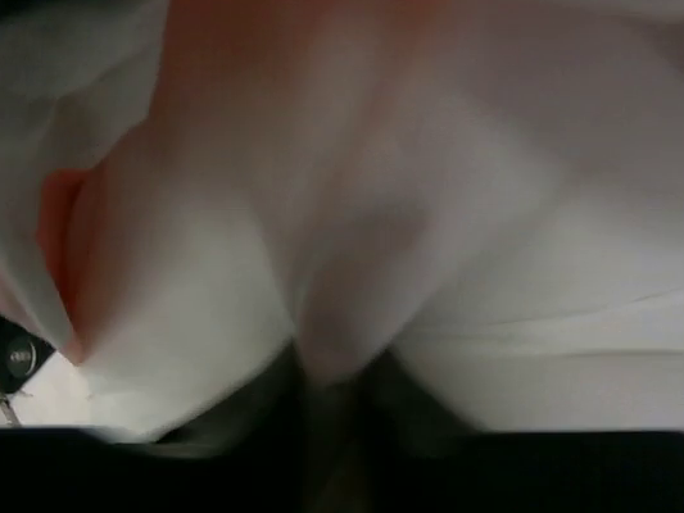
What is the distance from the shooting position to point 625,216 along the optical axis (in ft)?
0.49

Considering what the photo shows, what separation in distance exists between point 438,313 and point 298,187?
0.06 metres

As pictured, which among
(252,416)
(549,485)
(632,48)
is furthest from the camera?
(632,48)

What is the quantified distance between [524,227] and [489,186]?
17 mm

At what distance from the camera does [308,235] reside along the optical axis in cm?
17.2

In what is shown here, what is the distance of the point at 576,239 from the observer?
0.15 m

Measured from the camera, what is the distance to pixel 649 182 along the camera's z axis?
0.15 m

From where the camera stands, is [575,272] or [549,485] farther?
[575,272]

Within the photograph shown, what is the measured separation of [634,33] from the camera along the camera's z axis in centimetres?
15.0

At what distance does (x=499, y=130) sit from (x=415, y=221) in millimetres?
39

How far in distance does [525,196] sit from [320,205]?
2.61 inches

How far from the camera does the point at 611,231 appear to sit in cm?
15.1

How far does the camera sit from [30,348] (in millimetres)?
394

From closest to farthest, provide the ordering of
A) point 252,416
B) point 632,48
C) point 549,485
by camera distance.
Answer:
point 549,485 → point 252,416 → point 632,48

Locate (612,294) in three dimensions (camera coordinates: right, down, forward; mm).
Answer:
(83, 12, 153)

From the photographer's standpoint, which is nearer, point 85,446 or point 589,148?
point 85,446

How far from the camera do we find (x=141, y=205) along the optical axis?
18.5 cm

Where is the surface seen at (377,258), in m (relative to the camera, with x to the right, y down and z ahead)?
(0.012, 0.001, 0.164)

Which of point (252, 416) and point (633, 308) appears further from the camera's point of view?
point (633, 308)

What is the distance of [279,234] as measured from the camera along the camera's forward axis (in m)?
0.18

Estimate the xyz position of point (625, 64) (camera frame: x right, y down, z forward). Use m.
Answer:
(0.086, -0.058, 0.152)

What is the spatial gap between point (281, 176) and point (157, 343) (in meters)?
0.08

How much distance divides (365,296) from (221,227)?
0.06m
